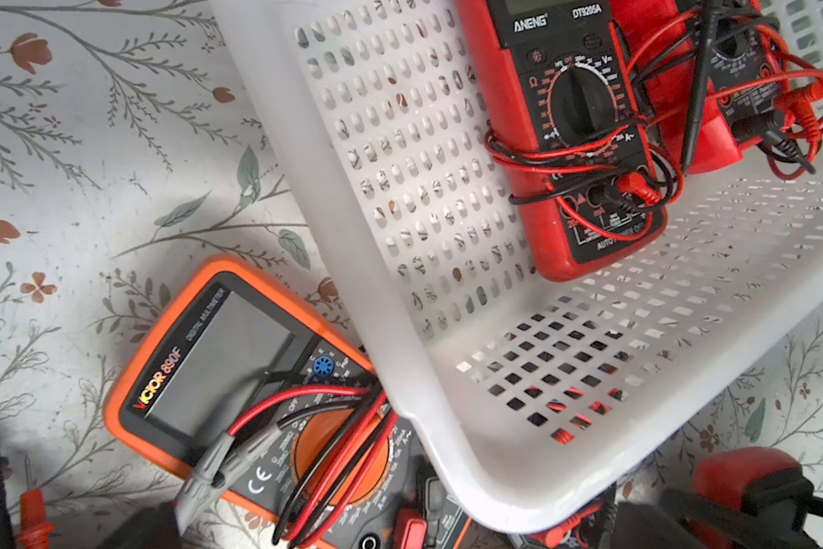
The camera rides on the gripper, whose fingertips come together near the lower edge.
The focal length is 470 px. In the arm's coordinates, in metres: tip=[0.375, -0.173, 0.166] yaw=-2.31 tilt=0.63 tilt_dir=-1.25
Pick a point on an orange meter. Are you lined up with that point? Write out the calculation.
Orange meter: pixel (253, 393)
Going straight down, the gripper lands at: (306, 418)
Offset right in the picture: about -0.020 m
Offset up in the picture: about 0.009 m
Picture right, in the arm's axes = (cos(yaw), sin(yaw)) = (cos(-2.31), sin(-2.31)) = (-0.674, -0.739)
Picture up, in the arm's axes = (-sin(yaw), cos(yaw)) = (0.739, -0.674)
Move = offset right * picture right + offset up * picture up = -0.020 * (-0.674, -0.739) + 0.009 * (0.739, -0.674) = (0.020, 0.009) m
New position = tip + move = (0.375, -0.173) + (0.020, 0.009) = (0.395, -0.164) m
Distance to move = sqrt(0.020^2 + 0.009^2) = 0.022 m
Lined up (within 0.02 m)? 0.022 >= 0.02, so no
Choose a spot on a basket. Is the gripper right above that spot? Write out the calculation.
Basket: pixel (242, 39)
Going straight down, the gripper lands at: (306, 418)
Offset right in the picture: about -0.029 m
Offset up in the picture: about 0.115 m
Picture right, in the arm's axes = (cos(yaw), sin(yaw)) = (cos(-2.31), sin(-2.31)) = (-0.674, -0.739)
Picture up, in the arm's axes = (-sin(yaw), cos(yaw)) = (0.739, -0.674)
Move = offset right * picture right + offset up * picture up = -0.029 * (-0.674, -0.739) + 0.115 * (0.739, -0.674) = (0.105, -0.056) m
New position = tip + move = (0.375, -0.173) + (0.105, -0.056) = (0.480, -0.229) m
Distance to move = sqrt(0.105^2 + (-0.056)^2) = 0.119 m
Lined up (within 0.02 m)? 0.119 >= 0.02, so no
